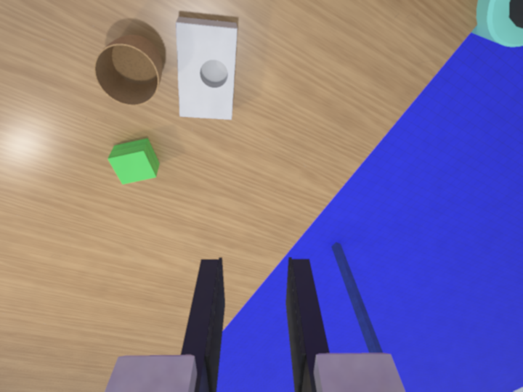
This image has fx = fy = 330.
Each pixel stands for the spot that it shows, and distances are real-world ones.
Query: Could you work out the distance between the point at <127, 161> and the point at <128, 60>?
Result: 0.103 m
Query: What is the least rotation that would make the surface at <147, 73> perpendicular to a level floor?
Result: 90 degrees
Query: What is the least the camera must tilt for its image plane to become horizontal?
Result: 39 degrees
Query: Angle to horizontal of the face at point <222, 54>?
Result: 0 degrees
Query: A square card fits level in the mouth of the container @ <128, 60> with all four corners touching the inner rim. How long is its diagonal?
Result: 0.051 m
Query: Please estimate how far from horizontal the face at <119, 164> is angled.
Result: 0 degrees
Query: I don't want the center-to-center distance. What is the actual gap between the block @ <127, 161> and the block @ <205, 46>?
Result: 0.056 m
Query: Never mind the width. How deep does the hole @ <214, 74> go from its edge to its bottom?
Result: 0.012 m
